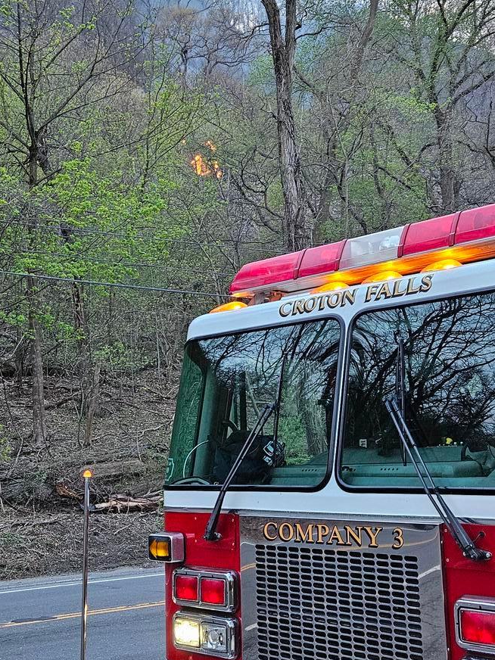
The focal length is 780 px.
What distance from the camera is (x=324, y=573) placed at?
3442 millimetres

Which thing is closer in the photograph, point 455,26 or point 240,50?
point 240,50

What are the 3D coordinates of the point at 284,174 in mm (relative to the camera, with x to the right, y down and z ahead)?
(843, -3497, 17599)

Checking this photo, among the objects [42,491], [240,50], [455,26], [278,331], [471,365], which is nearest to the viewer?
[471,365]

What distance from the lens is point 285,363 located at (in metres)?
4.05

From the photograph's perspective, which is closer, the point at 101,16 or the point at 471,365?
the point at 471,365

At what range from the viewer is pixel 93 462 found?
62.9ft

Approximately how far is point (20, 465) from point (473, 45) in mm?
18922

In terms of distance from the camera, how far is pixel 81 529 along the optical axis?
52.2 feet

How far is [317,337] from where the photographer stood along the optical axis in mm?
3927

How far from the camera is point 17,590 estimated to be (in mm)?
12064

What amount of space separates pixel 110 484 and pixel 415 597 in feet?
52.5

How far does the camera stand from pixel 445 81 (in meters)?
25.5

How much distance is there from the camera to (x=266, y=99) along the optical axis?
2504cm

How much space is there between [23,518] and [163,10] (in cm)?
1690

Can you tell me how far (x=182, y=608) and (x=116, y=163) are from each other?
20.7m

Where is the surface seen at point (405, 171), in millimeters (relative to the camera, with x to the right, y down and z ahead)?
(4819, -4840, 23870)

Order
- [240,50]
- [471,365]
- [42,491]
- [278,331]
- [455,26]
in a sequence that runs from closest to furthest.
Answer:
[471,365] < [278,331] < [42,491] < [240,50] < [455,26]

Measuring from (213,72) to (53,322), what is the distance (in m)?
11.1

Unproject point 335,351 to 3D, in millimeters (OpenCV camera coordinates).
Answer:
(433, 106, 3826)

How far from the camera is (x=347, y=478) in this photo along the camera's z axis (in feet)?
11.7

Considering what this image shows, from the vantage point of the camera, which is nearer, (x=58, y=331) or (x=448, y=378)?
(x=448, y=378)

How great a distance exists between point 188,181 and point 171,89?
3.05 meters
